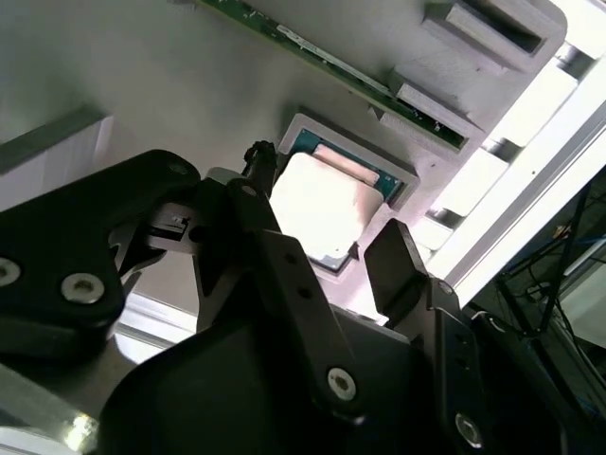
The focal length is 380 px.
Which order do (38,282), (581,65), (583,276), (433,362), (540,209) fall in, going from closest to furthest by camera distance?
(38,282)
(433,362)
(581,65)
(540,209)
(583,276)

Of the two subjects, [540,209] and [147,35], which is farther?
[540,209]

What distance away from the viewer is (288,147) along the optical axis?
14.9 centimetres

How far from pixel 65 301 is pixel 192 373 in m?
0.02

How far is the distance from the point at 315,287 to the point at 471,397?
0.128 feet

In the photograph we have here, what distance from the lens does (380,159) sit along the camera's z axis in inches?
5.91

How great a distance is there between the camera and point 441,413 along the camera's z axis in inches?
2.70

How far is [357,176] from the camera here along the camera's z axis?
153 millimetres

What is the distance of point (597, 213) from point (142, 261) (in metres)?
1.32

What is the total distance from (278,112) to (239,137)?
21 mm

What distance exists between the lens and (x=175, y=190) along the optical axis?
100 millimetres

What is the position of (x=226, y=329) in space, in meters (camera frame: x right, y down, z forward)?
(-0.015, 0.021, 0.075)

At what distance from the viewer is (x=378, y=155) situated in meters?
0.15

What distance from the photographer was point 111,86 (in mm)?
152

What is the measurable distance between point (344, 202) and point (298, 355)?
3.80 inches

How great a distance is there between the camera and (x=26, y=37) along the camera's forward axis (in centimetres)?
14.4

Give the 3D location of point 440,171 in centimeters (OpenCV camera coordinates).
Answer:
(6.0, -2.3, 16.3)

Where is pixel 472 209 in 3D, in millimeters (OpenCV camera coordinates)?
(82, -7, 180)

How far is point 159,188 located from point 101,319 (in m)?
0.04

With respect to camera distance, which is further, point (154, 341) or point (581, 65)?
point (154, 341)

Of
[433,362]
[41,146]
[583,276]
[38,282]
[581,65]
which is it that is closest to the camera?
[38,282]

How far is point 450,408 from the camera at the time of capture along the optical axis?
70mm
